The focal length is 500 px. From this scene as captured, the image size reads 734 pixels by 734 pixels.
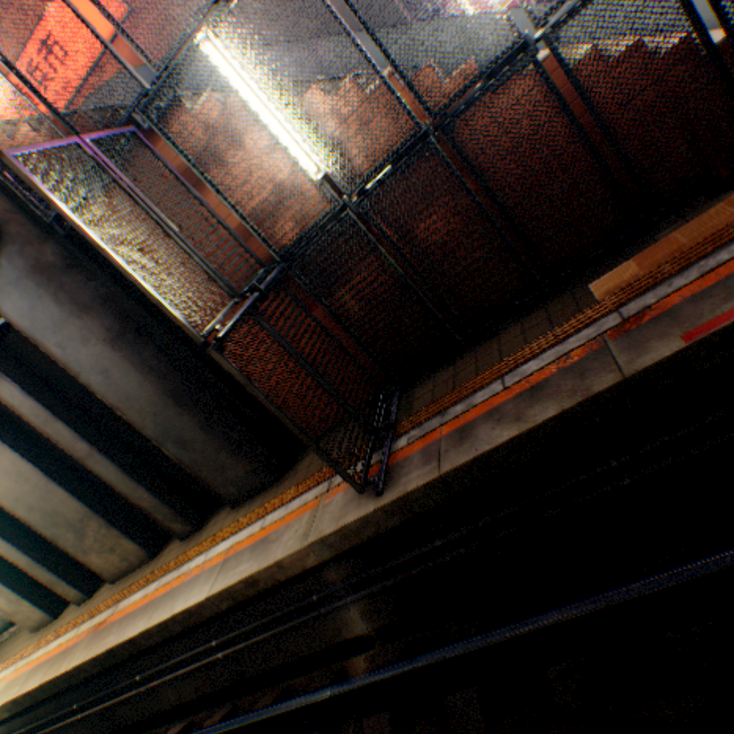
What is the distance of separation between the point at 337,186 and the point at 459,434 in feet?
11.1

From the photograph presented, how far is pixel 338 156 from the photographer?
580 centimetres

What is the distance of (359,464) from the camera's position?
6.66 m

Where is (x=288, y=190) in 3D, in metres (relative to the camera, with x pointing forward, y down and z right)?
(6.10, -2.16, -0.95)

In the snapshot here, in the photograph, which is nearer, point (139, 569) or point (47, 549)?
point (139, 569)

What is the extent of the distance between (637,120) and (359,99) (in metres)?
3.07

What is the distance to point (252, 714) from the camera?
5.95 m

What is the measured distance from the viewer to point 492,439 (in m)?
5.01

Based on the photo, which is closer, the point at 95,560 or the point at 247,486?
the point at 247,486

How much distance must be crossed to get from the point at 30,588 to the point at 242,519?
7.06m

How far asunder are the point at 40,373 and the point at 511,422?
7.63 meters

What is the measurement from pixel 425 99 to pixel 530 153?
4.43 feet

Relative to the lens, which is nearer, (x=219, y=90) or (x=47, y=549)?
(x=219, y=90)

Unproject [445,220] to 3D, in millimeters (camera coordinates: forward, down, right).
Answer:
(6247, -1845, 993)

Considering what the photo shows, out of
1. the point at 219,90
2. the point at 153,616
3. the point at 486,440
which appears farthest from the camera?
the point at 153,616

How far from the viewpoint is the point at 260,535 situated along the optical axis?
7258mm

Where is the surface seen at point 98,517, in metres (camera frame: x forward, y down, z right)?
(9.55, 2.80, -5.01)

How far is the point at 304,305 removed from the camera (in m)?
7.00

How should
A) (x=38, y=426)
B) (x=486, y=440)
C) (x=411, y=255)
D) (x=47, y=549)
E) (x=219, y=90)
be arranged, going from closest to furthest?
(x=486, y=440), (x=219, y=90), (x=411, y=255), (x=38, y=426), (x=47, y=549)

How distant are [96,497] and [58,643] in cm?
326

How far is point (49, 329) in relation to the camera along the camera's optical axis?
7.40 meters

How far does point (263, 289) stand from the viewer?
591 centimetres

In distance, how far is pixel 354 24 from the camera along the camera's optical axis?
1234 centimetres
